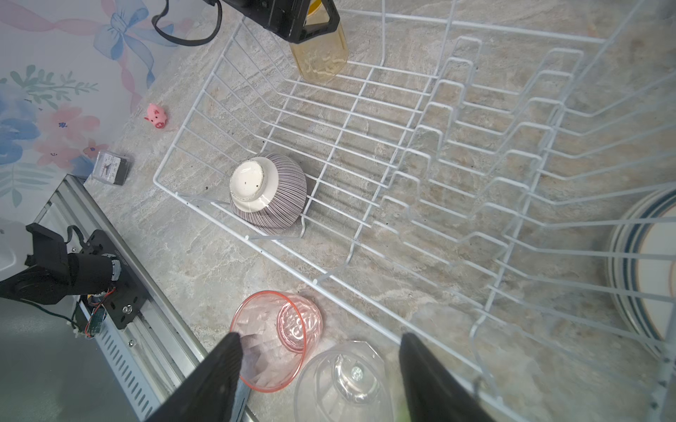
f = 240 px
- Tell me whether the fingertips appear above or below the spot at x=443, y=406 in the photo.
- above
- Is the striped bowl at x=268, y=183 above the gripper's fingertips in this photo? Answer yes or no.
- yes
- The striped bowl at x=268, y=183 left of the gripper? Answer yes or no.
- yes
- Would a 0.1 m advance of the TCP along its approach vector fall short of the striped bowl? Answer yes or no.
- yes
